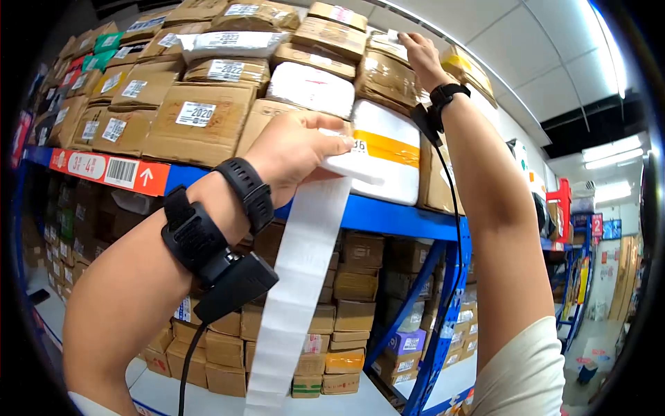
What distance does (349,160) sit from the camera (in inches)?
12.59

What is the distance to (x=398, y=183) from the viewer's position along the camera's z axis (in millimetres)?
336

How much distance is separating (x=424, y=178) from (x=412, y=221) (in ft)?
0.257

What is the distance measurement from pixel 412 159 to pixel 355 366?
0.537 m

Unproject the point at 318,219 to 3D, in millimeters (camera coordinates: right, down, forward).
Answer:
(-16, 15, 244)

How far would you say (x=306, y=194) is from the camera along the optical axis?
0.242 m

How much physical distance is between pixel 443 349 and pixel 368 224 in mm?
344

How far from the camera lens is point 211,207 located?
0.398ft

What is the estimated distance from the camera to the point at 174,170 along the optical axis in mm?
241

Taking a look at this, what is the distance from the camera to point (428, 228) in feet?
1.141

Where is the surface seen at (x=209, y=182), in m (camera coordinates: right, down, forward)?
(-0.082, -0.016, 0.125)

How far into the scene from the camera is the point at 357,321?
0.491 m

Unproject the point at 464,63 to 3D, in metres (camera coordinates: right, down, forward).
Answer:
(0.388, -0.417, 0.430)

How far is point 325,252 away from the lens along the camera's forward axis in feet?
0.797

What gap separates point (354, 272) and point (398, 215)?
23.7 cm

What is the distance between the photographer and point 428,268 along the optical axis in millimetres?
475

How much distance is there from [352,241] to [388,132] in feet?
0.942
